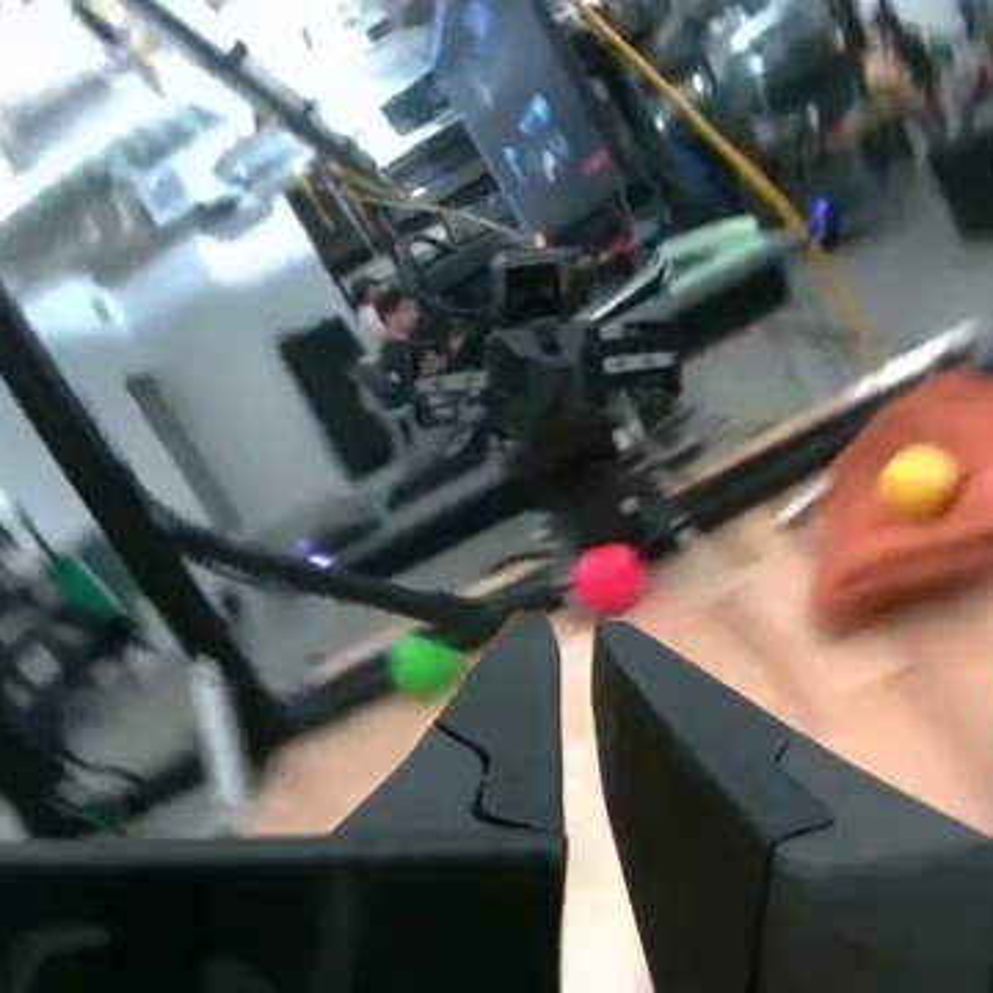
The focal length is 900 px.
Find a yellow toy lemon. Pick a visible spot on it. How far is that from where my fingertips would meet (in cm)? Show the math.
Where the fingertips would meet: pixel (559, 655), depth: about 10.9 cm
Yellow toy lemon: pixel (917, 481), depth: about 53.8 cm
Ahead = object depth - fingertip depth = 53.8 - 10.9 = 42.9 cm
Right of the fingertips: about 25.8 cm
Down from the fingertips: about -3.2 cm
Straight-line distance = sqrt(ahead^2 + right^2 + down^2) = sqrt(42.9^2 + 25.8^2 + (-3.2)^2) = 50.2 cm
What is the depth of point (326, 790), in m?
0.677
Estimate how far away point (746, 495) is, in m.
0.754
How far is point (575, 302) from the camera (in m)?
0.642
